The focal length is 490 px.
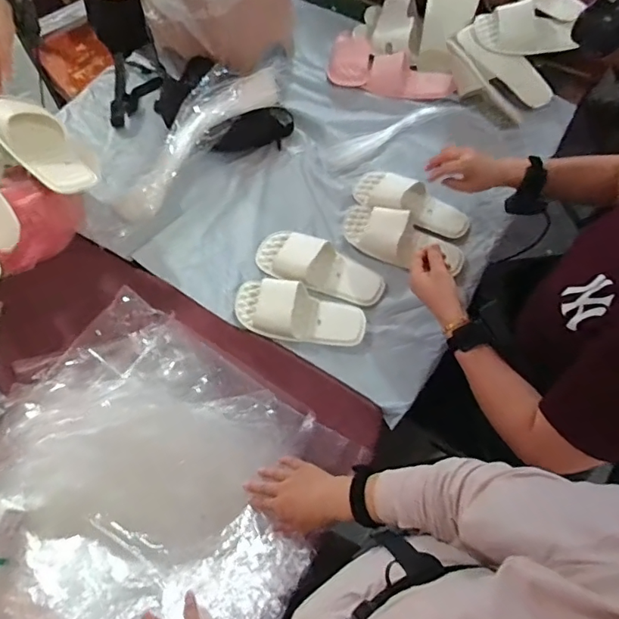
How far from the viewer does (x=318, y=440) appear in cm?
73.4

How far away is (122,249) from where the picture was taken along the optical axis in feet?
2.95

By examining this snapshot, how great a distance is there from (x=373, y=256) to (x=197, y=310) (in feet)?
1.08

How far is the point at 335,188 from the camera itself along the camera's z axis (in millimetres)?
969

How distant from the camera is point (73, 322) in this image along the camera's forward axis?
0.85 metres

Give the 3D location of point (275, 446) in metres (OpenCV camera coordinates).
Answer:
(-0.052, 0.209, 0.751)

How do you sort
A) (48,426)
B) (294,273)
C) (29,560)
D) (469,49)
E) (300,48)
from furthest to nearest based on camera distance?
(300,48) > (469,49) > (294,273) > (48,426) > (29,560)

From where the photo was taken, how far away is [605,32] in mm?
471

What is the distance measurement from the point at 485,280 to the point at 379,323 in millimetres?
209

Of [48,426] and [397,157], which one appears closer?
[48,426]

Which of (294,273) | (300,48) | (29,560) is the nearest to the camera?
(29,560)

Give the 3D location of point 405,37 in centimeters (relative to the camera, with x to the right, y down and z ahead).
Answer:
(20.4, -58.0, 105.3)

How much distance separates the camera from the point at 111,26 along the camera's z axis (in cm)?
111.0

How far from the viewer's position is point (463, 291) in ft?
2.93

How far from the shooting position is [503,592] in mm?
265

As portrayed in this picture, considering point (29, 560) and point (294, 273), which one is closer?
point (29, 560)

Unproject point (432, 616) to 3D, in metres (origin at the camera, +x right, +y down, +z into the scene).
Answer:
(0.073, 0.183, 0.295)

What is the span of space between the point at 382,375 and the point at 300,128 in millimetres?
547

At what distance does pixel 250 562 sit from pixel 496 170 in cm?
73.1

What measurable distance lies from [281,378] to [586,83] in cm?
90.2

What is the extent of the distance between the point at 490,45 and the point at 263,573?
3.503 feet

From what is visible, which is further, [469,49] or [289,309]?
[469,49]

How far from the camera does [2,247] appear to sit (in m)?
0.74
